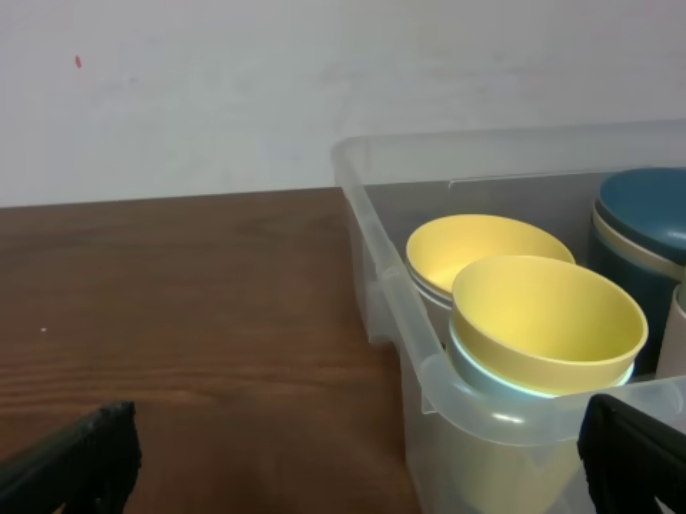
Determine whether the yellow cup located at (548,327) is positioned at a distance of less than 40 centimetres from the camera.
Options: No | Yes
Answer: Yes
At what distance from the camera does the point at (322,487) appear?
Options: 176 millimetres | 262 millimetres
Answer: 262 millimetres
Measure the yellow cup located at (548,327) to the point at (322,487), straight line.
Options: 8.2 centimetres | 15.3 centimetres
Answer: 15.3 centimetres
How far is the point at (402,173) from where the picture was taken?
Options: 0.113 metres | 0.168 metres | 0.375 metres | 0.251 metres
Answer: 0.375 metres
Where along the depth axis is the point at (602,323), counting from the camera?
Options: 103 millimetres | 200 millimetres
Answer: 200 millimetres
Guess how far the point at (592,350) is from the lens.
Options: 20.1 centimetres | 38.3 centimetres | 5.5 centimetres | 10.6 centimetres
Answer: 20.1 centimetres
